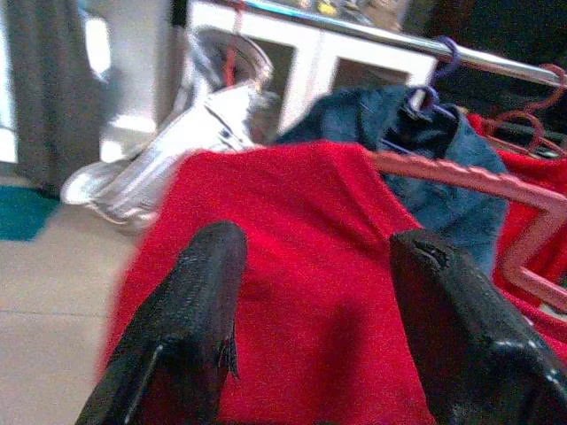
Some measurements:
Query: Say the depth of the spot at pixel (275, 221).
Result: 0.134m
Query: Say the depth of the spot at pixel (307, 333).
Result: 0.112m
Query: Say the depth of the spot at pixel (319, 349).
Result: 0.108m
